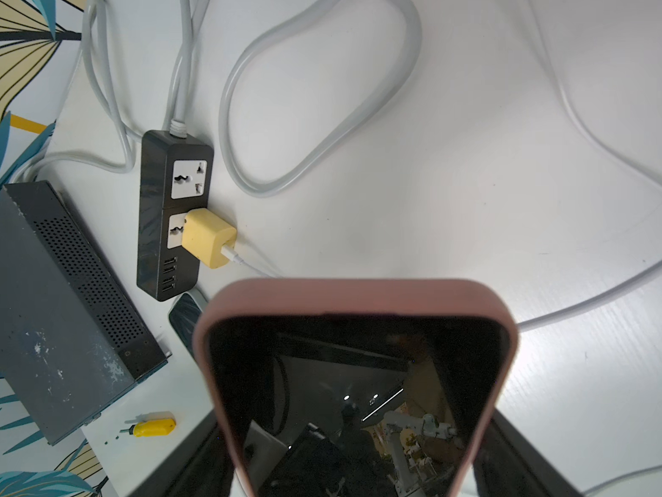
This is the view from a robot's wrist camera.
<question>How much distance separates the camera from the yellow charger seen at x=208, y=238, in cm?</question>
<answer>28.2 centimeters.</answer>
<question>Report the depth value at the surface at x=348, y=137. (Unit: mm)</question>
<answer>221 millimeters.</answer>
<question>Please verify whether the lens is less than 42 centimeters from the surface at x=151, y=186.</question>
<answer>Yes.</answer>
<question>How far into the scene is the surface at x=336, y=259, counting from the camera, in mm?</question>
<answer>251 millimeters.</answer>
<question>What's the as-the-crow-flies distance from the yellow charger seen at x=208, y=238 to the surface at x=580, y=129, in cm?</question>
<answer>29.5 centimeters.</answer>
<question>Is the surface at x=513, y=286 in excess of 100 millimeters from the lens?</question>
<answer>Yes.</answer>
